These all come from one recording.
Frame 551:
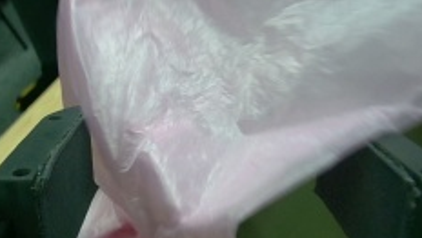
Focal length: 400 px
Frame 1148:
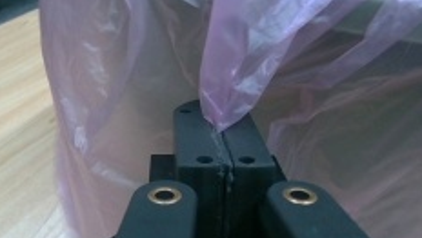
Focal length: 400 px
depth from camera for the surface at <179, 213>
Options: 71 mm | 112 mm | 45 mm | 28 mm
71 mm
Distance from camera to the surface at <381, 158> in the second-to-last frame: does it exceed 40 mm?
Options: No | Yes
Yes
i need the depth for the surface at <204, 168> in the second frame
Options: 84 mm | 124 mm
84 mm
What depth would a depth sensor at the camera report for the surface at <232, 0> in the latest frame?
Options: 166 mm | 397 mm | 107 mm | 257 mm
107 mm
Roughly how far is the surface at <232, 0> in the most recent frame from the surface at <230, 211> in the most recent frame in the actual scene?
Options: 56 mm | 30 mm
56 mm
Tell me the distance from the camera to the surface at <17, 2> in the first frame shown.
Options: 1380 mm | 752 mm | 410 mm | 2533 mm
1380 mm
